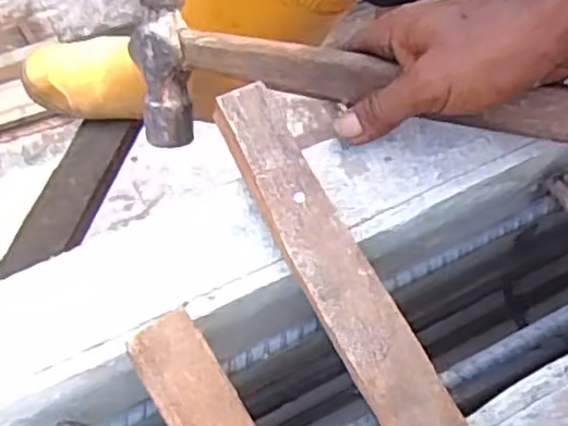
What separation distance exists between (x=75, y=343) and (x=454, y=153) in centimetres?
22.7

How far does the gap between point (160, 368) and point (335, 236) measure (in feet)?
0.353

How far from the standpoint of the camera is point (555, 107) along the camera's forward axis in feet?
1.235

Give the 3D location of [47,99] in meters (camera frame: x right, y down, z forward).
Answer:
(-0.268, -0.128, 0.849)

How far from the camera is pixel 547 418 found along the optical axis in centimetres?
34.4

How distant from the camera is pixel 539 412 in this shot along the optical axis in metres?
0.346

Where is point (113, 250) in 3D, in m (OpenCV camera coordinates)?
(-0.089, 0.020, 0.386)

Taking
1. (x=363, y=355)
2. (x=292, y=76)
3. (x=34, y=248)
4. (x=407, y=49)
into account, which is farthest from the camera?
(x=34, y=248)

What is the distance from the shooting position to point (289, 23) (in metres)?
0.639

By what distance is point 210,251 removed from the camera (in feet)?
1.273

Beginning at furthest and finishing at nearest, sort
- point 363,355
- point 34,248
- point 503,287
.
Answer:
point 34,248
point 503,287
point 363,355

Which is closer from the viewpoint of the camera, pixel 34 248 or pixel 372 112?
pixel 372 112

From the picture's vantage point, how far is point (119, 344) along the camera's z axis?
0.367 meters

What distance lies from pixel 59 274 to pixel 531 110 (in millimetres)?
259

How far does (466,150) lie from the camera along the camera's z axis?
0.410m

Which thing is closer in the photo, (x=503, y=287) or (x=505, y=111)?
(x=505, y=111)

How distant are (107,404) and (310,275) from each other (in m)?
0.144

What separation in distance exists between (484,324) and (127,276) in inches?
13.77

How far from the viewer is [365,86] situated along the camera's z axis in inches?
16.19

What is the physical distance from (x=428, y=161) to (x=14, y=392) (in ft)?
0.810

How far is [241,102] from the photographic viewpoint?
0.404 meters

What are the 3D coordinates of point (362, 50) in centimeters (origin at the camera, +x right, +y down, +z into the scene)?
(4.5, -9.1, 41.5)
